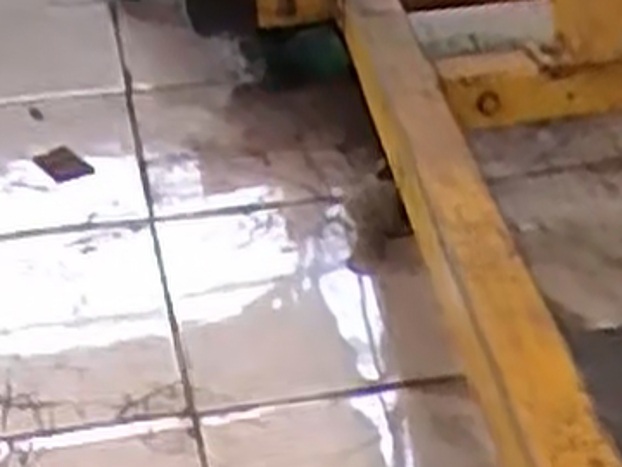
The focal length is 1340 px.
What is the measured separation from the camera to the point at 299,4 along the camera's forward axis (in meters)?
1.733

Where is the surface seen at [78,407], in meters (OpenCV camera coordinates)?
(-0.223, 0.167, 1.286)

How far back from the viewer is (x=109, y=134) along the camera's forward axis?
181.6 centimetres

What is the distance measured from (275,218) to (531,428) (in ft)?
1.996

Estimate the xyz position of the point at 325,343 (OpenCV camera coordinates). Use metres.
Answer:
(0.015, 0.108, 1.312)

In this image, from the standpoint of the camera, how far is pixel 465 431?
127.8 centimetres

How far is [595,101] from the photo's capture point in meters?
1.588

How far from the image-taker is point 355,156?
1668 millimetres

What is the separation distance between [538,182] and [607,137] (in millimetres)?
103

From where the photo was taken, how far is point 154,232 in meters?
1.550

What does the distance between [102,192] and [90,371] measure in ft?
0.763

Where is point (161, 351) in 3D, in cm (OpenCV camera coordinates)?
(-15.3, 12.2, 137.5)

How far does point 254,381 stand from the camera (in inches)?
51.87

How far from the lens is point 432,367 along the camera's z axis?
134.7 cm

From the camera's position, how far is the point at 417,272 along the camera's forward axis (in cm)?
146.0
